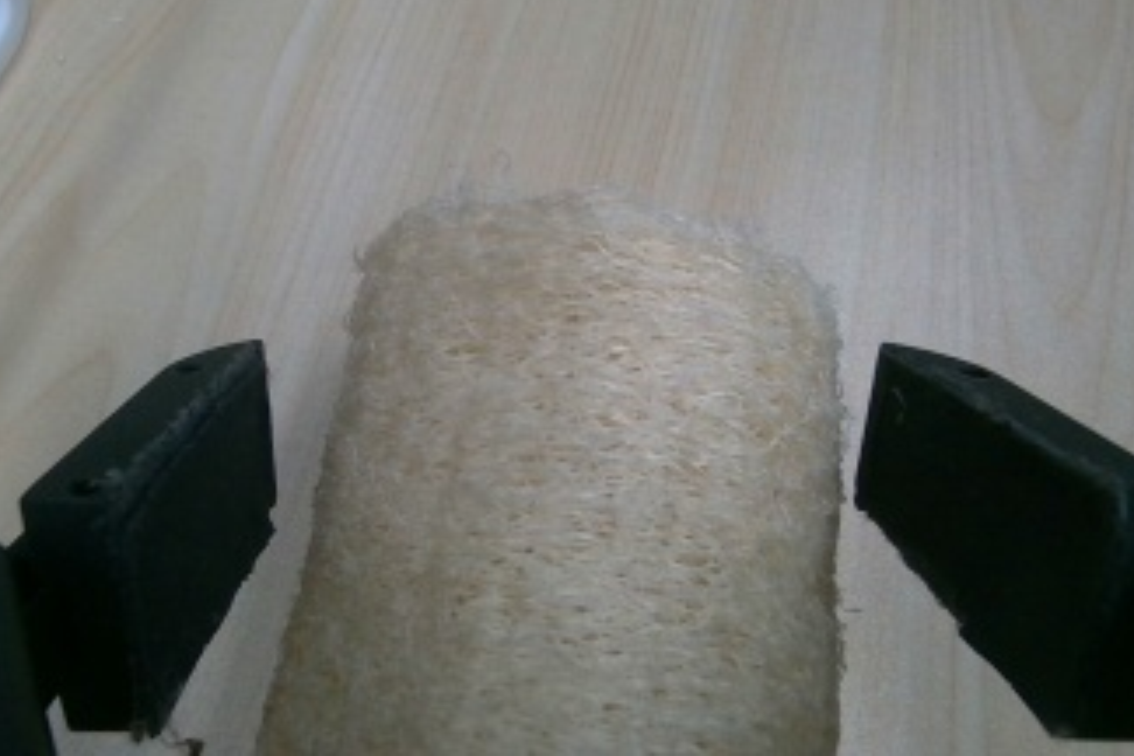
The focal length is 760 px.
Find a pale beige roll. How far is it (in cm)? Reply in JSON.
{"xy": [568, 589], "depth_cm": 6.7}
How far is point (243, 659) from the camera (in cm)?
11.9
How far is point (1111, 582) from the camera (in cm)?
6.3
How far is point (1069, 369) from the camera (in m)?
0.137
